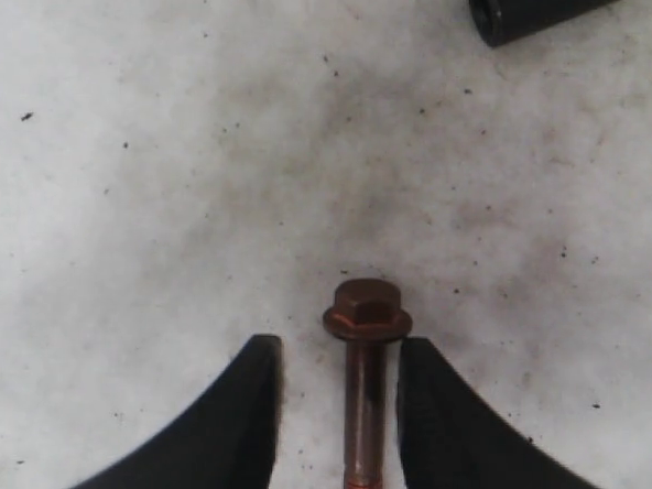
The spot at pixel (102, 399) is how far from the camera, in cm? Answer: 14.1
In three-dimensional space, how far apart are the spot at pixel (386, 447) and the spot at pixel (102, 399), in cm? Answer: 7.2
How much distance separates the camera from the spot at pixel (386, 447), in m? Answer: 0.140
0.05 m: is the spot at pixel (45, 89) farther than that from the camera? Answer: Yes
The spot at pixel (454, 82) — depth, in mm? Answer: 121
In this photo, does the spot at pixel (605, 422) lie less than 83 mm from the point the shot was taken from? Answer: No
